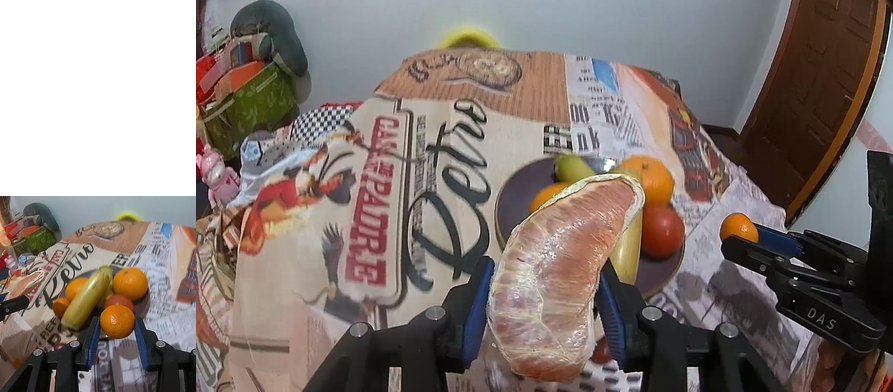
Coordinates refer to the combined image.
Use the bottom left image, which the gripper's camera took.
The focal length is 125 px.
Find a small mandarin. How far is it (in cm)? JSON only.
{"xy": [117, 321], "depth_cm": 10.6}
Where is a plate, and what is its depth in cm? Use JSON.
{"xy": [145, 306], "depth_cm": 21.2}
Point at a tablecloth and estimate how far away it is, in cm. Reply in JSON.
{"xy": [189, 298], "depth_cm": 22.5}
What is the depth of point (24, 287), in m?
0.132
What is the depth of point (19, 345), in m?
0.187
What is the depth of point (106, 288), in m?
0.211
